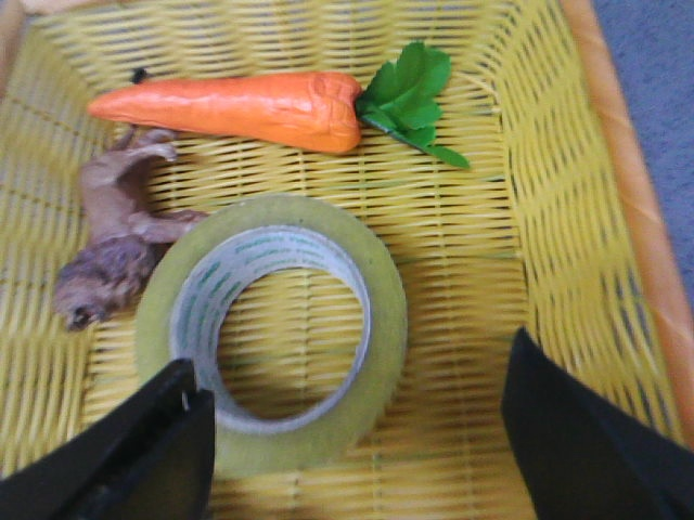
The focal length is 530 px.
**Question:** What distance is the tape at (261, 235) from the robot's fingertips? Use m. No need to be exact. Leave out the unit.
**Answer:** 0.13

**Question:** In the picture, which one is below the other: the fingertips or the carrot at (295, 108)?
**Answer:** the fingertips

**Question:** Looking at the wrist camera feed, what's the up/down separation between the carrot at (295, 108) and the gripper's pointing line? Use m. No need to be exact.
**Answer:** 0.04 up

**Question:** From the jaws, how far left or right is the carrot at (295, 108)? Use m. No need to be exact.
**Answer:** 0.03 left

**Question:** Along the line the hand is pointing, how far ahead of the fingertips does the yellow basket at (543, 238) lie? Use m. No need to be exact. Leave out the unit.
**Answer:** 0.14

